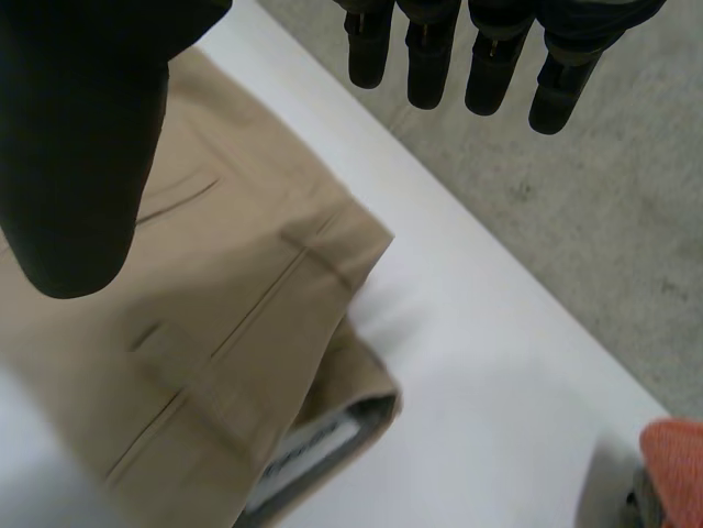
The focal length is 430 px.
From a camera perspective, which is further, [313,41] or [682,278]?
[313,41]

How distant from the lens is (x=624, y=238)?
53.4cm

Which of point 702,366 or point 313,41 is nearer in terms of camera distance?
point 702,366

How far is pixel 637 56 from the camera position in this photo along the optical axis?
19.23 inches

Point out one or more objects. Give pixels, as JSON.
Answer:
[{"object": "waistband", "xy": [319, 439]}]

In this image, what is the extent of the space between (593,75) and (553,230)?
0.19 meters

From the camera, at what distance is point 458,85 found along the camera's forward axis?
0.60 metres

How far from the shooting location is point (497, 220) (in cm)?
61.5

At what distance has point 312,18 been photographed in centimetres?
70.8

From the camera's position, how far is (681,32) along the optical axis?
1.521 ft

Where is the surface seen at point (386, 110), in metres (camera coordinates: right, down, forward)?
(0.060, -0.233, 0.672)

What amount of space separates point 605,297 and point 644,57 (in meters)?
0.29

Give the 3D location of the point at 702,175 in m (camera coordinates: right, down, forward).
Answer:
(0.398, -0.095, 0.481)

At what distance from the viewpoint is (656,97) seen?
487 millimetres

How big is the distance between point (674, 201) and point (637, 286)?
0.11 m

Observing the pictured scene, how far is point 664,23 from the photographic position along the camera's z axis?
47.0 centimetres

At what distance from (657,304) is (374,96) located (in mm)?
485
